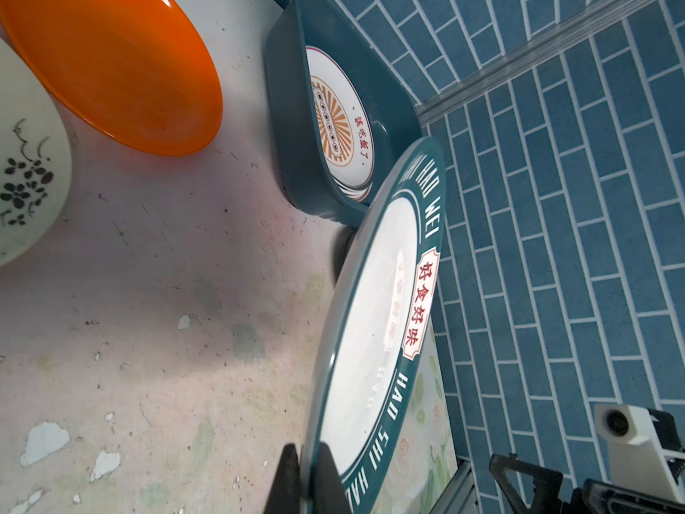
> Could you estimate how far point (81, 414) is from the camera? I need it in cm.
15.3 centimeters.
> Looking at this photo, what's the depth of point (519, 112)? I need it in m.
0.678 meters.
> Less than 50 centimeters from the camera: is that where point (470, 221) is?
No.
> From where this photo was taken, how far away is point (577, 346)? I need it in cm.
58.5 centimeters.
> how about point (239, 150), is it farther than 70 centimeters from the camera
No.
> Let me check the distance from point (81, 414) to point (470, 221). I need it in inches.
28.4 inches.
